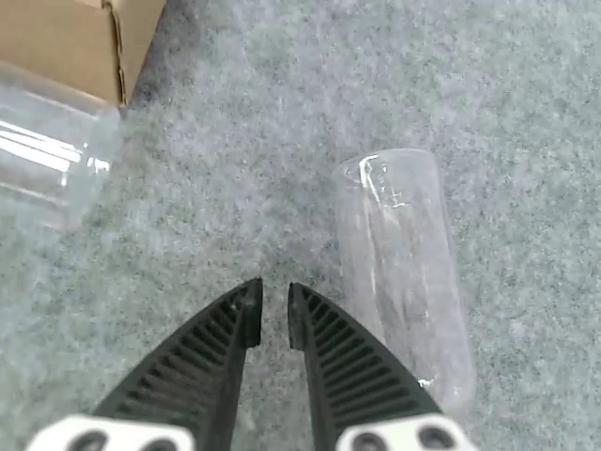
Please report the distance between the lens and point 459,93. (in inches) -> ~8.9 inches
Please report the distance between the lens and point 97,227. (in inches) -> ~5.9 inches
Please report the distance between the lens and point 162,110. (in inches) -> ~6.7 inches
